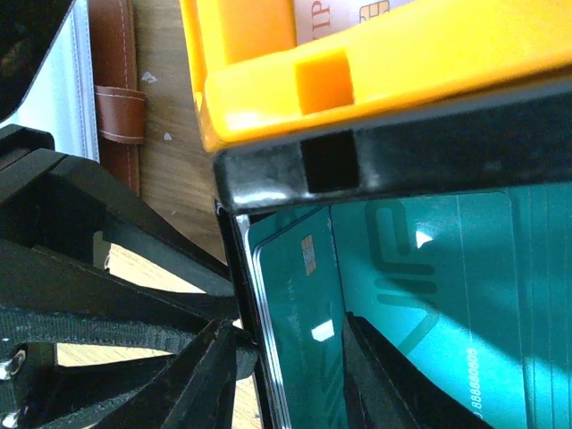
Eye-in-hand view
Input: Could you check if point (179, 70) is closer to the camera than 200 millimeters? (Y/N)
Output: Y
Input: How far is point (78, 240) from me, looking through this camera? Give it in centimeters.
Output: about 11.6 centimeters
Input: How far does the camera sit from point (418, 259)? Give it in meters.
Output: about 0.105 meters
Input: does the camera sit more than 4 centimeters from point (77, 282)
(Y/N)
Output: Y
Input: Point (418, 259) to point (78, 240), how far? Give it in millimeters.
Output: about 110 millimeters
